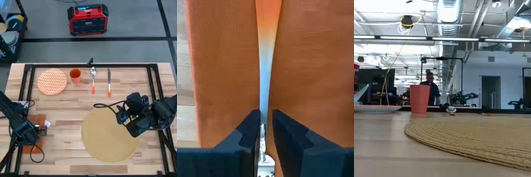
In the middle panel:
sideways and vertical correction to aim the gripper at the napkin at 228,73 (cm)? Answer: Correction is 2.6 cm to the left and 3.1 cm up.
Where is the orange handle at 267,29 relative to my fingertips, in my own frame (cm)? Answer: 0.2 cm to the left, 5.7 cm up and 0.0 cm forward, gripper frame.
